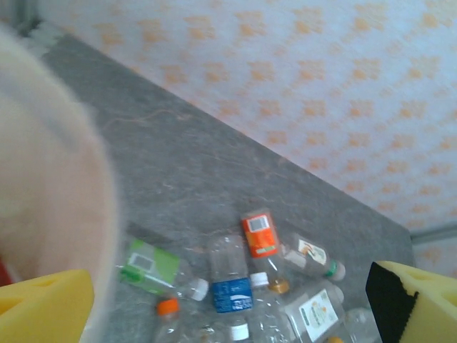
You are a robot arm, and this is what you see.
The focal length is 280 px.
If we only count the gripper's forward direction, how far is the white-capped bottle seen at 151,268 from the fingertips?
22.3 centimetres in the pointing direction.

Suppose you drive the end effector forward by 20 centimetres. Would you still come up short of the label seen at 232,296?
yes

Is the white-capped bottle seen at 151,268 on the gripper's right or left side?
The answer is left.

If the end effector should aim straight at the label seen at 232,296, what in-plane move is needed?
It needs 0.7 centimetres right and 29.3 centimetres down.

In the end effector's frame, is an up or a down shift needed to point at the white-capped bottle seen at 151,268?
It's down in the gripper's frame.

